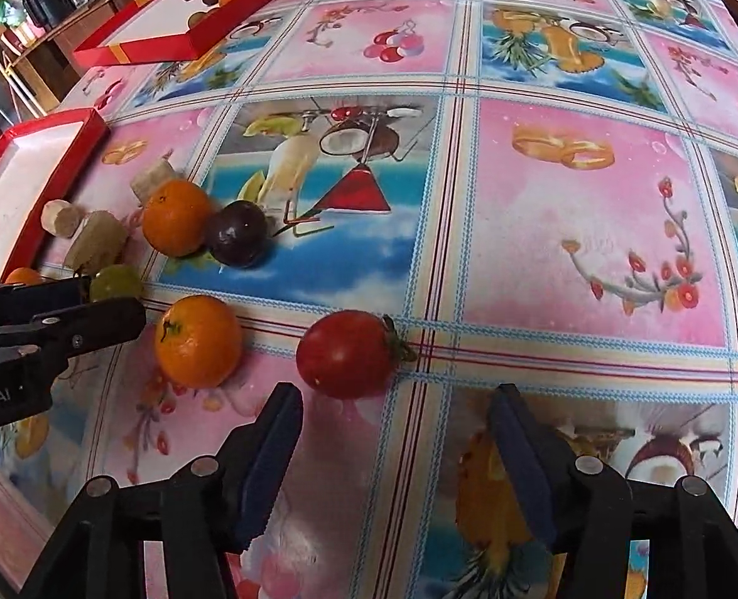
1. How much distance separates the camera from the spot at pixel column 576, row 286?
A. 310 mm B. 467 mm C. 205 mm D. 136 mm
D. 136 mm
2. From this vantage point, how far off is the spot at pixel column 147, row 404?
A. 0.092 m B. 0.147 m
B. 0.147 m
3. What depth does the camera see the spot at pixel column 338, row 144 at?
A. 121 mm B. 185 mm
B. 185 mm
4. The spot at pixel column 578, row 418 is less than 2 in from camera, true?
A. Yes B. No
B. No
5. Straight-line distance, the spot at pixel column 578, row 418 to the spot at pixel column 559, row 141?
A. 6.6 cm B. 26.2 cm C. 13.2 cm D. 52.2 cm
C. 13.2 cm
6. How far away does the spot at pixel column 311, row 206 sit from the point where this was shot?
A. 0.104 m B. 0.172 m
B. 0.172 m
